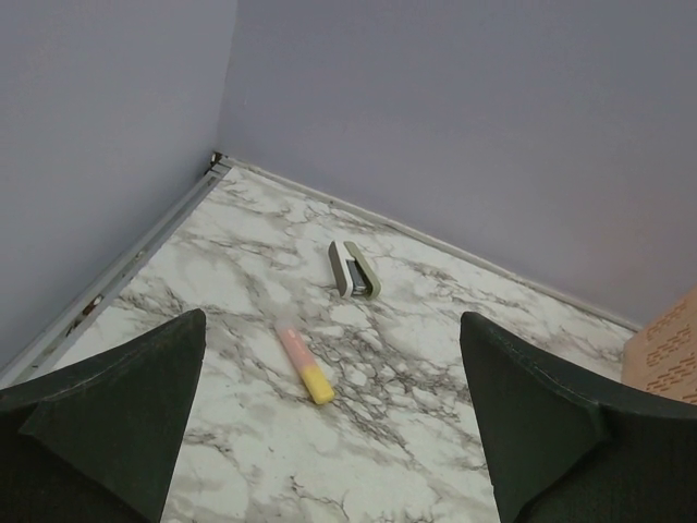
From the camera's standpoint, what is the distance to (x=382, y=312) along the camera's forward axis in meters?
0.614

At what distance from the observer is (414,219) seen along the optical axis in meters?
0.813

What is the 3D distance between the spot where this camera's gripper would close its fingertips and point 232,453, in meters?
0.310

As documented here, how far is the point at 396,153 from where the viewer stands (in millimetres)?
739

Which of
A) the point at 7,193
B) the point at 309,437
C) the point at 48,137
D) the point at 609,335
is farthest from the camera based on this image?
the point at 609,335

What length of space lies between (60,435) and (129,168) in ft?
1.639

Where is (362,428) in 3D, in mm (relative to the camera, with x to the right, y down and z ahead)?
(11, 176, 464)

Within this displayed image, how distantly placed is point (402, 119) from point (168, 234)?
1.337 feet

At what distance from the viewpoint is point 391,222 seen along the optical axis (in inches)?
31.69

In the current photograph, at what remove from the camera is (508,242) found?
0.810m

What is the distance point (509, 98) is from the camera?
25.82 inches

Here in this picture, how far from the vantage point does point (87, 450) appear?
0.082 meters

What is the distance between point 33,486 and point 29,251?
1.308 ft

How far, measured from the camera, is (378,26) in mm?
626

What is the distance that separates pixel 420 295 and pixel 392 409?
222 millimetres

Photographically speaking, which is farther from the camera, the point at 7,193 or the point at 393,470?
the point at 393,470

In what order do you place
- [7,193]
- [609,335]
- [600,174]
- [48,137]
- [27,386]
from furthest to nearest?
[609,335], [600,174], [48,137], [7,193], [27,386]

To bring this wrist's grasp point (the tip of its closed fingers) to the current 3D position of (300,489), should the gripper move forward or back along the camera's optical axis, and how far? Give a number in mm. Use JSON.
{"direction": "forward", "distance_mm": 245}

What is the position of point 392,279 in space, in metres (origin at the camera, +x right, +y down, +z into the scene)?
(0.064, 0.020, 0.678)

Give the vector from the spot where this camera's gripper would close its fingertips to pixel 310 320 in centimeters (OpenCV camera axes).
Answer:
(-4.6, 5.1, 40.2)

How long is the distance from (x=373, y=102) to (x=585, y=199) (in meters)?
0.402

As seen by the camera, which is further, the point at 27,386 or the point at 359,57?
the point at 359,57

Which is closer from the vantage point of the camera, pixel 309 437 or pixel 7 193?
pixel 7 193

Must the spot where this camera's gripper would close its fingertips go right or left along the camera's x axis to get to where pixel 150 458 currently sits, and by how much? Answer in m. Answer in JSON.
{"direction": "left", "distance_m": 0.045}

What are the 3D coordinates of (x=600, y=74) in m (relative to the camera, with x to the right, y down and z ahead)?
(0.363, -0.281, 0.616)

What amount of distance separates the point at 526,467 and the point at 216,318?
1.486 ft

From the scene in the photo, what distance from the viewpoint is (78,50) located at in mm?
352
